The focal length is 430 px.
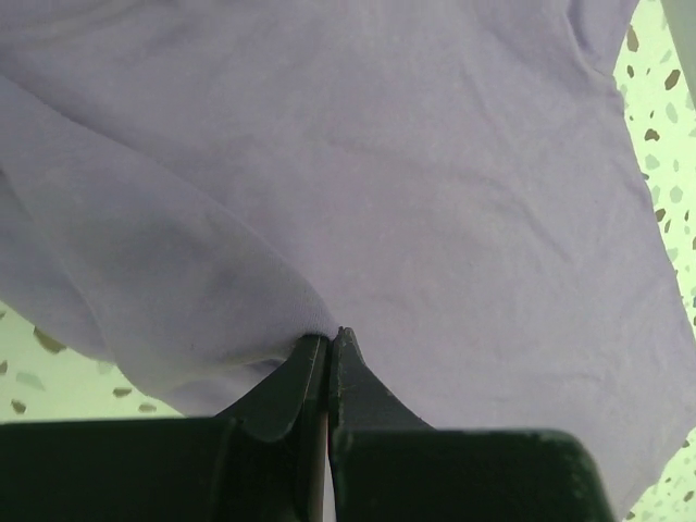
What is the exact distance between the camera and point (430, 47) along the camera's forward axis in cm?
25.4

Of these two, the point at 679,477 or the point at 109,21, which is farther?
the point at 679,477

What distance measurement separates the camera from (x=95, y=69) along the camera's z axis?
19.0cm

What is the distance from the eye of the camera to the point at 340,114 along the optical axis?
0.790 ft

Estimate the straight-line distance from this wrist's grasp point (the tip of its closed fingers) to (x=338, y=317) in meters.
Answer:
0.121

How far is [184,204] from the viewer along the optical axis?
191 mm

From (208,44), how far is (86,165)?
0.083 meters

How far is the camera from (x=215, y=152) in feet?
0.717

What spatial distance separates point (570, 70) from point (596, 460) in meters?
0.372

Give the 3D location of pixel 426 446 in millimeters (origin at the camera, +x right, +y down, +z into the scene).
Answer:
(5, 14, 32)

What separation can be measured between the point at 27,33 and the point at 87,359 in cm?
15.1

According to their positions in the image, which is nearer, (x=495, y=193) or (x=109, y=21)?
(x=109, y=21)

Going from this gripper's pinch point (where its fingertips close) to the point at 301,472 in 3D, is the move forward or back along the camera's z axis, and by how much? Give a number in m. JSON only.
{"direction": "back", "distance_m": 0.087}

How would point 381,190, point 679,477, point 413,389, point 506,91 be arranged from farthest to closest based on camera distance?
point 679,477 → point 413,389 → point 506,91 → point 381,190

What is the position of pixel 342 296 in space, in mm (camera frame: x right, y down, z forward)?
(-8, 20, 266)

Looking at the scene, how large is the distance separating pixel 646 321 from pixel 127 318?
0.443m

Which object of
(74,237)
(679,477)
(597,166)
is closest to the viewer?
(74,237)

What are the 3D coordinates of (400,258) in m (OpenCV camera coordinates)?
(0.030, -0.004, 0.278)

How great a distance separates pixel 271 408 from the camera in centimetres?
7.8

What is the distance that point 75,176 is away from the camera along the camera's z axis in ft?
0.588

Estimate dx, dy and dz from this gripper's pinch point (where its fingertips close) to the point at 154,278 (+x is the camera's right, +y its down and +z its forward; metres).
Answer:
(-0.082, -0.018, 0.042)

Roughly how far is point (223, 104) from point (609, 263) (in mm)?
335

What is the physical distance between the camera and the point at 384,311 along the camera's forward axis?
0.282m

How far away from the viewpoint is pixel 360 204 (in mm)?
258

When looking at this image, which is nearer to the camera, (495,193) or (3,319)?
(3,319)

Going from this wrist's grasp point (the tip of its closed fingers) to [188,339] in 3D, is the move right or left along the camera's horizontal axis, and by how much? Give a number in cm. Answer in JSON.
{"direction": "left", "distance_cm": 6.5}

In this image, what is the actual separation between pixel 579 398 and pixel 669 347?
132mm
